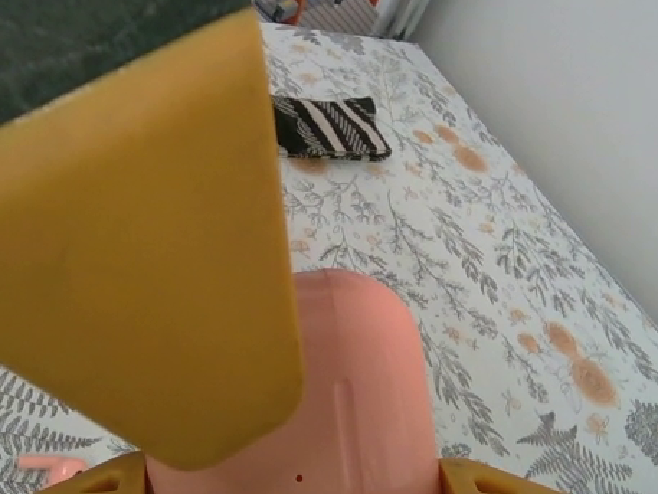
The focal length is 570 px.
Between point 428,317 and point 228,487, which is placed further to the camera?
point 428,317

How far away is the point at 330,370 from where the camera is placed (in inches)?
3.11

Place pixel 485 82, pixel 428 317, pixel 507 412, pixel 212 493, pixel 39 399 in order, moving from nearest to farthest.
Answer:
pixel 212 493, pixel 39 399, pixel 507 412, pixel 428 317, pixel 485 82

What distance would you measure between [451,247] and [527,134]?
0.954 ft

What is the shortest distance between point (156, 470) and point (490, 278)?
43.7cm

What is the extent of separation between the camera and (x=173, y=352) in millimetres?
49

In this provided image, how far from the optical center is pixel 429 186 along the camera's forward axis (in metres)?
0.546

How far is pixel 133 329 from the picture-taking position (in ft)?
0.149

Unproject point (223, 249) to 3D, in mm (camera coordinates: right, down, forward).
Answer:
(-9, 0, 46)

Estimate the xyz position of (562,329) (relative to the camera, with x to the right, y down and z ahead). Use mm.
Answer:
(193, 69, 477)

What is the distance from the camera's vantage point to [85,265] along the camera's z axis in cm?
4.1

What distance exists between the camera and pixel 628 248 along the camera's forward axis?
615 millimetres

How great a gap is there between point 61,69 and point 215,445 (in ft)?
0.148

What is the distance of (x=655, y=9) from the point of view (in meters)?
0.589

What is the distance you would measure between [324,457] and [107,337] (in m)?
0.042

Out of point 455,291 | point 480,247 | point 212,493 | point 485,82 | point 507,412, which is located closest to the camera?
point 212,493

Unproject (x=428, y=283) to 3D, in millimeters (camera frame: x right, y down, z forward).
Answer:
(78, 29, 449)

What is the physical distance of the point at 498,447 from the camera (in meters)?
0.366

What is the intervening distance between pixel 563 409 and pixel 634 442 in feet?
0.196

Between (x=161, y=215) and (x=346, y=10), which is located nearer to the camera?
(x=161, y=215)

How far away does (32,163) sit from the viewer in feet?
0.121

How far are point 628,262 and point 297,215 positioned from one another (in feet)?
1.262

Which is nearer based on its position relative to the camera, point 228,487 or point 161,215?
point 161,215
